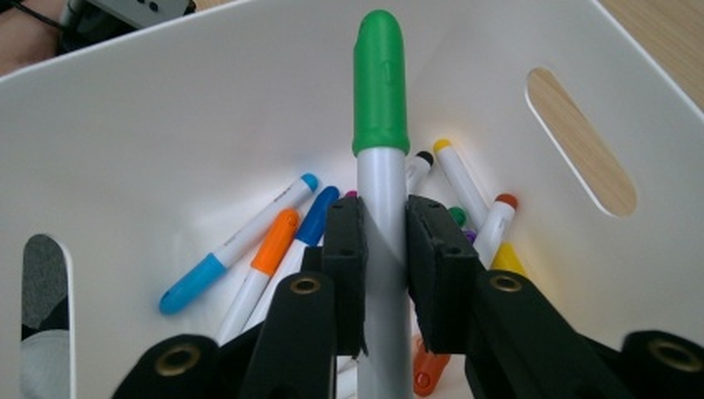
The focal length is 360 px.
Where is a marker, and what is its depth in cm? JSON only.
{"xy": [208, 270], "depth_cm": 23.9}
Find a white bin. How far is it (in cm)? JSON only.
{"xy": [165, 127], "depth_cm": 19.7}
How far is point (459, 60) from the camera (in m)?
0.215
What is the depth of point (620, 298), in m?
0.172
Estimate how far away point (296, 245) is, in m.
0.247
